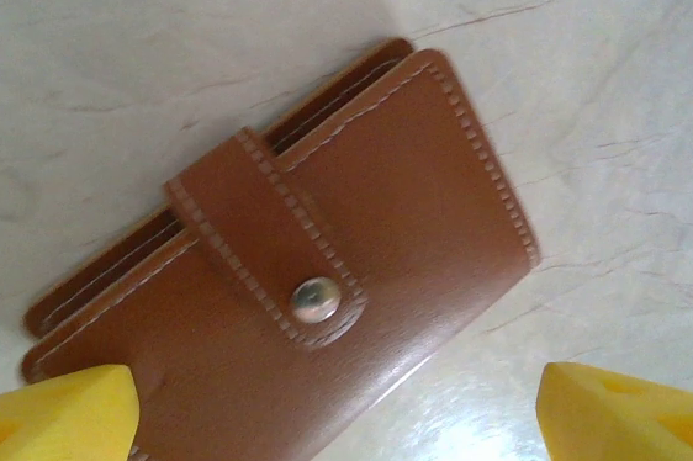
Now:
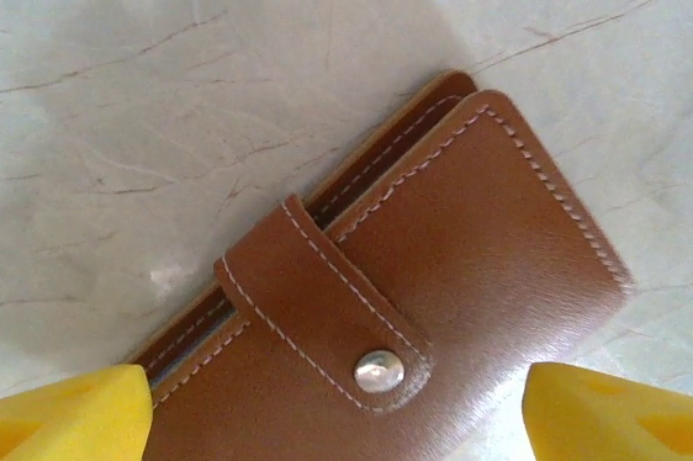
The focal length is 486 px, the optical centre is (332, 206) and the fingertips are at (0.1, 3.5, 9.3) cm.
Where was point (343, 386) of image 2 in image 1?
[279, 314]
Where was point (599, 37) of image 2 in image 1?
[517, 23]
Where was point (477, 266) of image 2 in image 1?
[411, 211]
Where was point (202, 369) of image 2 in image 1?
[139, 288]
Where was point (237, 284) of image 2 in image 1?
[188, 201]
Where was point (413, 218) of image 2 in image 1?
[359, 157]
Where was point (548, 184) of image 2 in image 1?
[474, 144]
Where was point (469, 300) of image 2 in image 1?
[402, 242]
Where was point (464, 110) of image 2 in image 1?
[409, 64]
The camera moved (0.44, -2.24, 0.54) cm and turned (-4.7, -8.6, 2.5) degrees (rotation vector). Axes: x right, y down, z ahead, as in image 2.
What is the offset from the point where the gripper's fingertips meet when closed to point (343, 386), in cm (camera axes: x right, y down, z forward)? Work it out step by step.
Same point in image 1: (279, 314)
Lens distortion: small
Corrected for the turn = (279, 314) rotated by (4.7, 8.6, -2.5) degrees = (356, 273)
Parallax in y = 273 - 386 = -113 px
Pixels from centre = 273 - 206 = 67 px
Depth = (focal length * move down - pixels from centre * move ahead) / parallax = (486 * (-2.24) - 67 * 0.54) / (-113) = (-1088.64 - 36.18) / (-113) = -1124.82 / (-113) = 10.0 cm
Right of the camera = (x - centre x) * depth / focal length = (343 - 332) * 10.0 / 486 = 0.2 cm
Down from the camera = (y - centre y) * depth / focal length = (386 - 206) * 10.0 / 486 = 3.7 cm
Offset = (right, down, depth) - fingertips = (0.2, 3.7, 10.0) - (0.1, 3.5, 9.3) = (0.1, 0.2, 0.7) cm
Between the fingers? maybe
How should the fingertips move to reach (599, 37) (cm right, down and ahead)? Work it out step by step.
Same point in image 1: (517, 23)
Lens distortion: small
Corrected for the turn = (517, 23) rotated by (4.7, 8.6, -2.5) degrees = (605, -50)
Parallax in y = -50 - 37 = -87 px
Pixels from centre = -50 - 206 = -256 px
Depth = (focal length * move down - pixels from centre * move ahead) / parallax = (486 * (-2.24) - (-256) * 0.54) / (-87) = (-1088.64 - (-138.24)) / (-87) = -950.4 / (-87) = 10.9 cm
Right of the camera = (x - centre x) * depth / focal length = (599 - 332) * 10.9 / 486 = 6.0 cm
Down from the camera = (y - centre y) * depth / focal length = (37 - 206) * 10.9 / 486 = -3.8 cm
Offset = (right, down, depth) - fingertips = (6.0, -3.8, 10.9) - (0.1, 3.5, 9.3) = (5.9, -7.3, 1.6) cm
Between the fingers? no
